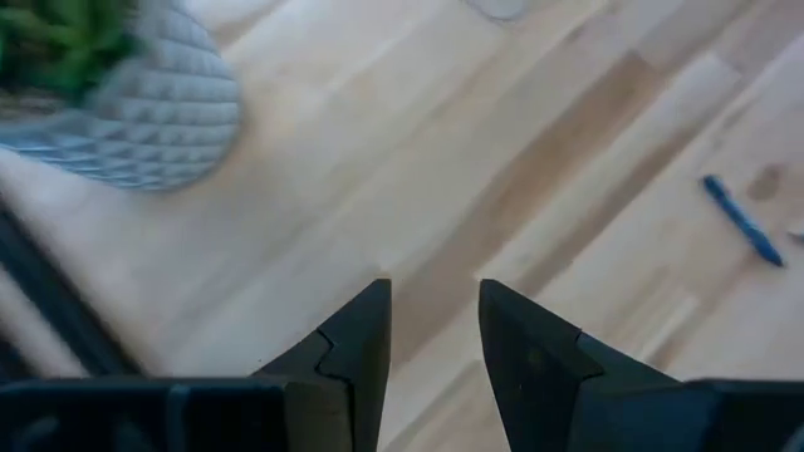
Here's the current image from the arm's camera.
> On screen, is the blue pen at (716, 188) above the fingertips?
yes
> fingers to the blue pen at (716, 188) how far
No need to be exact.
32 centimeters
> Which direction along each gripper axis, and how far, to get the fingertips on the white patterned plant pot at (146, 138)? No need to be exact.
16 centimeters to the left / 3 centimeters up / 14 centimeters forward
